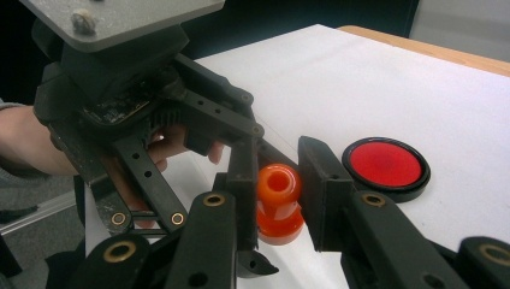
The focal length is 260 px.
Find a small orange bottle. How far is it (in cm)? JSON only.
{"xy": [280, 220], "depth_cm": 9.8}
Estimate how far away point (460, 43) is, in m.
1.360
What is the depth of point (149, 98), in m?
0.125
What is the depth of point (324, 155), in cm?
8.8
